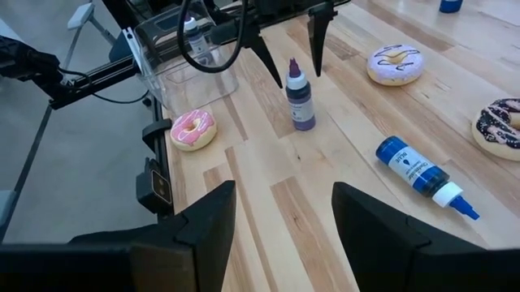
Suppose the picture were reflected as in a mirror. Where would the gripper sit relative to the bottle located at (426, 178), right or left?
a: left b: right
b
After a horizontal flip of this photo, the gripper would be on which side of the bottle located at (426, 178): right or left?
a: right b: left
a
